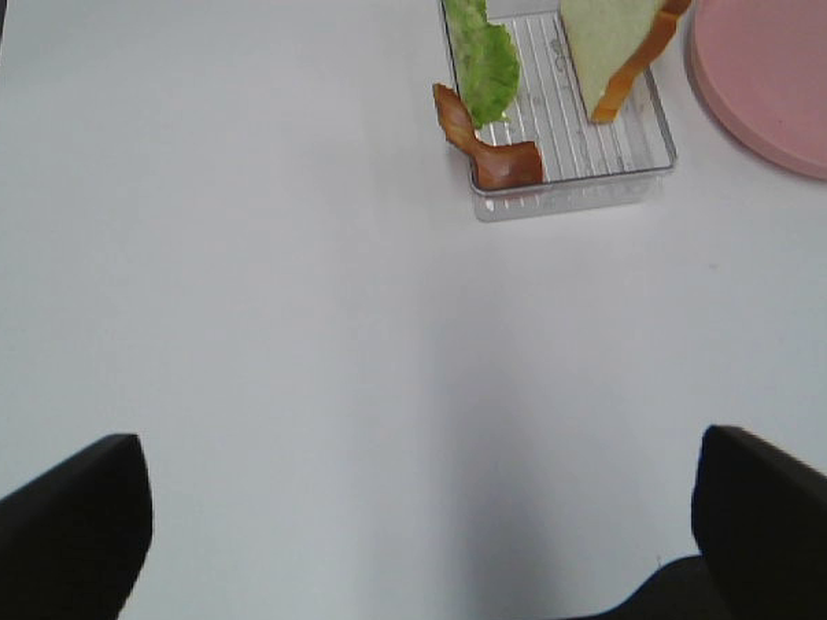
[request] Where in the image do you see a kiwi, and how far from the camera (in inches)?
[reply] I'd need a view that shows the kiwi, and this one doesn't.
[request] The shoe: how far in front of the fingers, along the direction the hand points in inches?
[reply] This image doesn't seem to have a shoe in it.
